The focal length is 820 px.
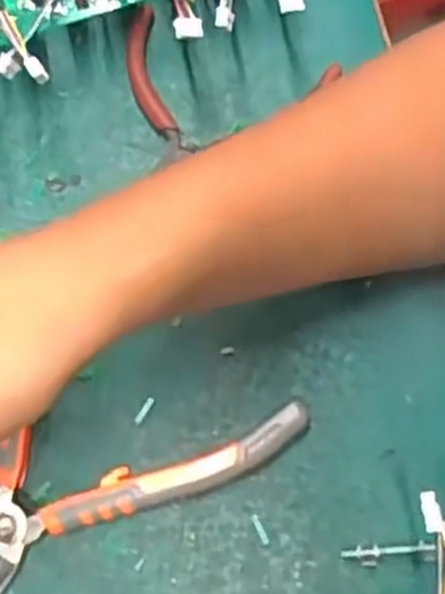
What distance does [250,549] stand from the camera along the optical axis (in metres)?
0.354

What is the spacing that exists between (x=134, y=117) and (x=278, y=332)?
12.3cm

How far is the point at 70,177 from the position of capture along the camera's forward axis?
0.384 metres

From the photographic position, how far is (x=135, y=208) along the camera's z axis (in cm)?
26.7

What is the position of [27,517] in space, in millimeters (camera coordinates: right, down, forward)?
(-80, 88, 346)

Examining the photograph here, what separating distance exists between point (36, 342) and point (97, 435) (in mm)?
128

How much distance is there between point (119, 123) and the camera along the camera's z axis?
38.8 cm

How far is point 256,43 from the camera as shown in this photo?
395mm

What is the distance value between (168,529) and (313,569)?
6.0 cm

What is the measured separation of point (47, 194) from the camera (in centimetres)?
38.3

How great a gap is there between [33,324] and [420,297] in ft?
0.640

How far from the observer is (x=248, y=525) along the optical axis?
355 millimetres

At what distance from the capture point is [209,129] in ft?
1.273

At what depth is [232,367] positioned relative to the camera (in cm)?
36.7

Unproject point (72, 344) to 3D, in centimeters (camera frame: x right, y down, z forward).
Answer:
(-4.4, 1.3, 24.3)

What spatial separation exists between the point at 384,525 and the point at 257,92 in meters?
0.199

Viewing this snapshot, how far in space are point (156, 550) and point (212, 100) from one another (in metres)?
0.203

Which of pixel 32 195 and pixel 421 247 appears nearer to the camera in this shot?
pixel 421 247

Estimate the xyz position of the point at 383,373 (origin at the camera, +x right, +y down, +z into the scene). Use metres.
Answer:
(0.068, 0.031, 0.366)

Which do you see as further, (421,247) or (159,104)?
(159,104)
